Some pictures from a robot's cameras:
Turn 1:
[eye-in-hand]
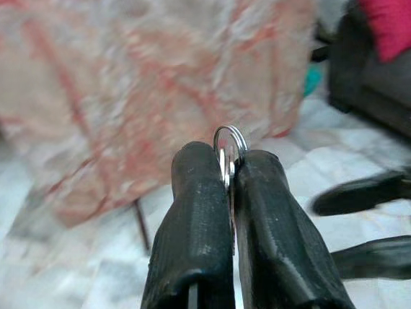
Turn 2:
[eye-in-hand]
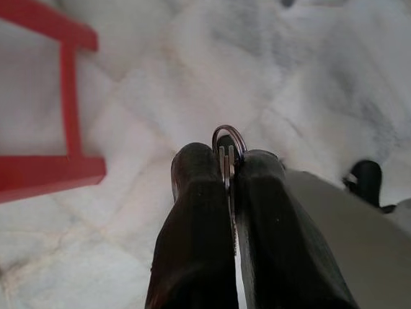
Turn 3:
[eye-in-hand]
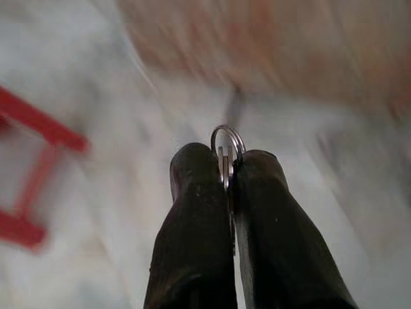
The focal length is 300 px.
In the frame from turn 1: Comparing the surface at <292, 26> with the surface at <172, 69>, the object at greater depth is the surface at <292, 26>.
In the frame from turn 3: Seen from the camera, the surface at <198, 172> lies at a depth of 0.079 m.
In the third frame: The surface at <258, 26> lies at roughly 0.436 m from the camera.
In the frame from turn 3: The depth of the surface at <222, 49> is 0.502 m.
